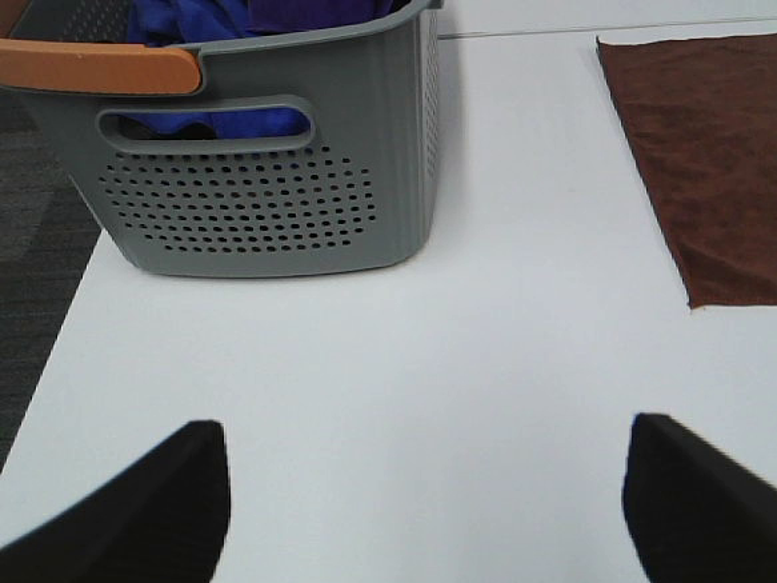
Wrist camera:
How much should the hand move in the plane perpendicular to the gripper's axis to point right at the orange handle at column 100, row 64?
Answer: left by 6.3in; up by 2.4in
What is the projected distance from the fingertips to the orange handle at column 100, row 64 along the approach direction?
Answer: 10.1in
